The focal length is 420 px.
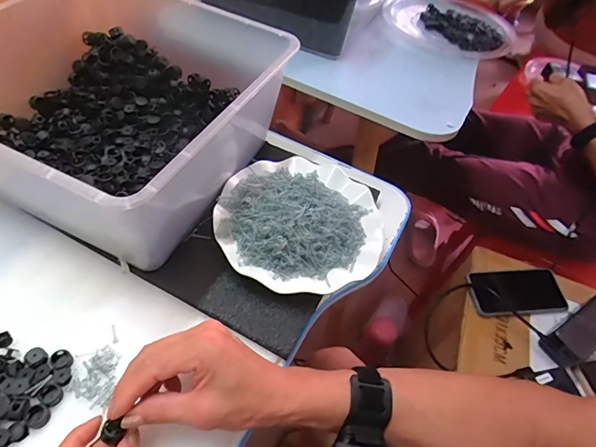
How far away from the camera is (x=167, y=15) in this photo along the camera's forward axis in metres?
0.618

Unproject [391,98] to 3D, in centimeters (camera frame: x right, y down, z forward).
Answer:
(16.5, -22.1, 73.3)

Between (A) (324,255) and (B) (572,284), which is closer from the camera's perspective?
(A) (324,255)

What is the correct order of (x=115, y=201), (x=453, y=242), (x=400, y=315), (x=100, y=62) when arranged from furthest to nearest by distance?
(x=453, y=242) → (x=400, y=315) → (x=100, y=62) → (x=115, y=201)

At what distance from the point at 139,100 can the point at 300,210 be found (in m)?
0.279

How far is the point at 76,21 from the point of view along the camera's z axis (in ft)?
1.745

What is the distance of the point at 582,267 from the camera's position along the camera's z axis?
809 millimetres

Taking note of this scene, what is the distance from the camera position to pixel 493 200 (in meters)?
0.812

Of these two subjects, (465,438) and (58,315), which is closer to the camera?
(465,438)

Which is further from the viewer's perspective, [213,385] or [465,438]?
[465,438]

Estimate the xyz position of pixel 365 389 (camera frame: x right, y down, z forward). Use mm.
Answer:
(56, 138, 343)

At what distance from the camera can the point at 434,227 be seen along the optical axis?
1.393m

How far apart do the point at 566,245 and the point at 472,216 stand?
0.176 m

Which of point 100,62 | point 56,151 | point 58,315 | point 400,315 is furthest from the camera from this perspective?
point 400,315

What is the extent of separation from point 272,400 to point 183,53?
547mm

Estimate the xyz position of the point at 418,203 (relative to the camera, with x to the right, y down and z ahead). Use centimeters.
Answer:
(40.3, -6.6, 138.7)

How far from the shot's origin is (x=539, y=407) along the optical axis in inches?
13.54

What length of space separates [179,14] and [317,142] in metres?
0.725

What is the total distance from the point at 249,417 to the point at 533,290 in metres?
0.602

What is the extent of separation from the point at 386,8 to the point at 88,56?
529mm

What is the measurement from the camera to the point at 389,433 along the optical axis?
1.146 ft

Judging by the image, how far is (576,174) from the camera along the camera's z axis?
69.2 cm

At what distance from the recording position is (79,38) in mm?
540
